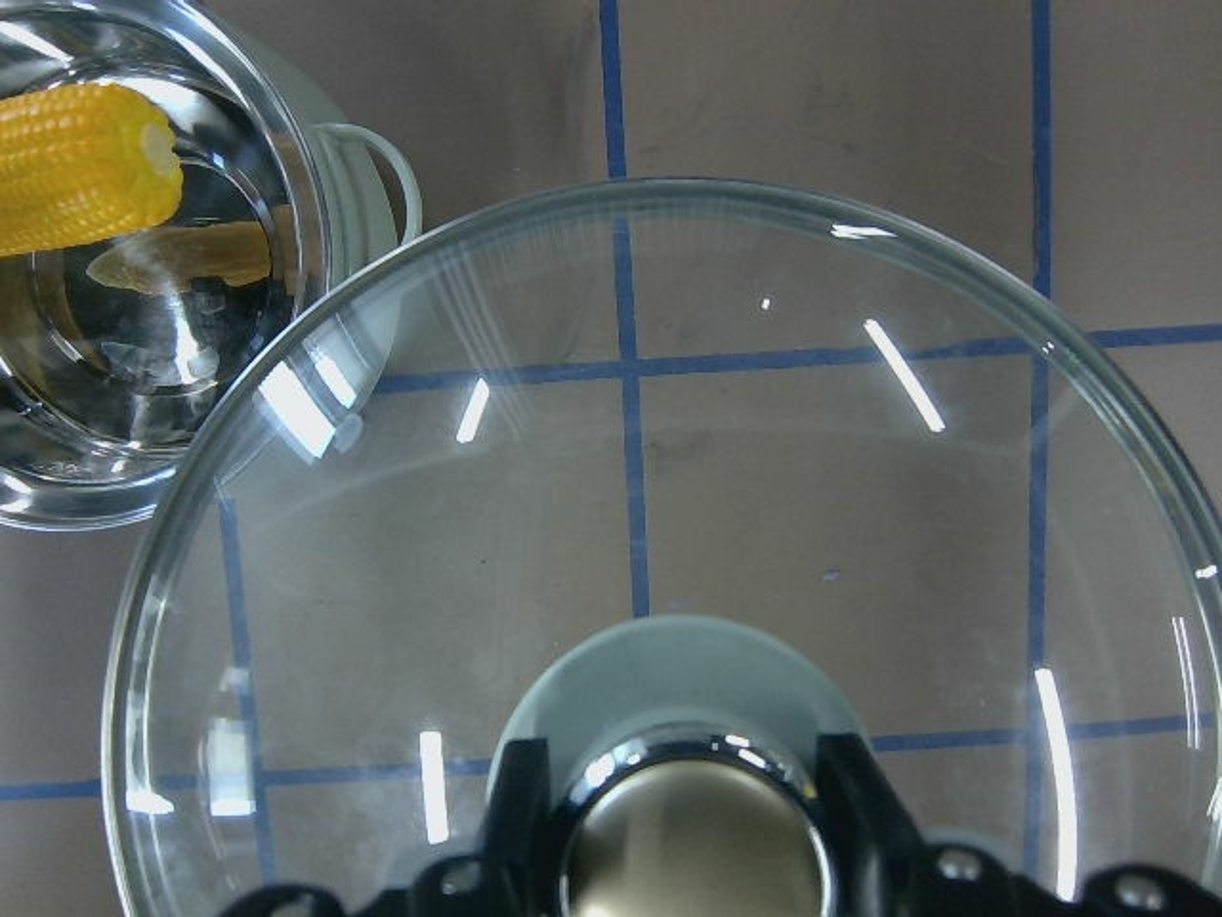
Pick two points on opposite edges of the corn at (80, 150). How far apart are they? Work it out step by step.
Actual size: about 5.7 cm
Opposite edges: (69, 84), (95, 238)
Size in pixels = sqrt((95 - 69)^2 + (238 - 84)^2) = 156 px
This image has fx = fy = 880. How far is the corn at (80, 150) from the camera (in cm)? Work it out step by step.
Distance = focal length * actual size / size in pixels = 880 * 5.7 / 156 = 32.2 cm
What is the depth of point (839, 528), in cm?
51.5
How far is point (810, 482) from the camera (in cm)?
50.9
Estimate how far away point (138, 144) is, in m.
0.335
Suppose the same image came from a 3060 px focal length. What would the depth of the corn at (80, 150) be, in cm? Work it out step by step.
Distance = focal length * actual size / size in pixels = 3060 * 5.7 / 156 = 111.8 cm
